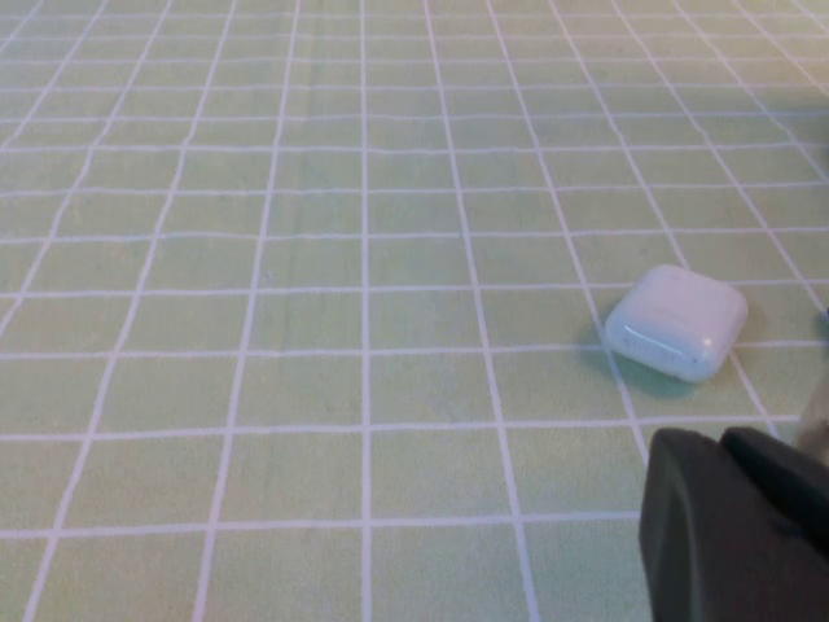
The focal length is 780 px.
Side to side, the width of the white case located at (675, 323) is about 1.7 in.
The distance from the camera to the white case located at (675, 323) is 11.5 in.
